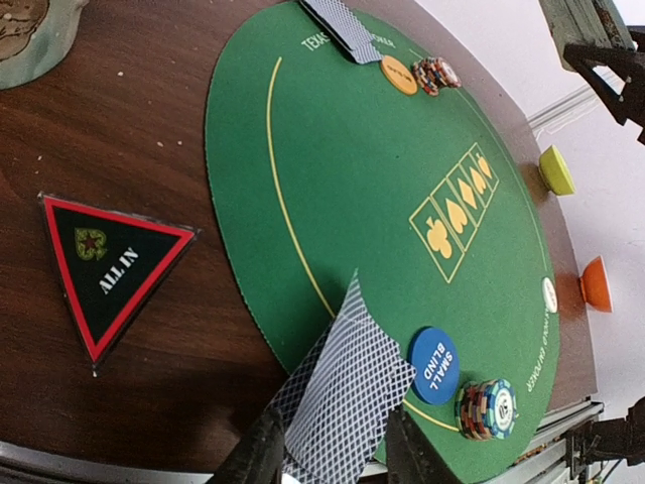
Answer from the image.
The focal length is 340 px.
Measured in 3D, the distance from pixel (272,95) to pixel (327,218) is 3.3 in.
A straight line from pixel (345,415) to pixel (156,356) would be 3.1 in long.
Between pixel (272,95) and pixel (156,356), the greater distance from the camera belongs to pixel (272,95).
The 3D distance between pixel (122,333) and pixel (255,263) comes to 2.6 in.
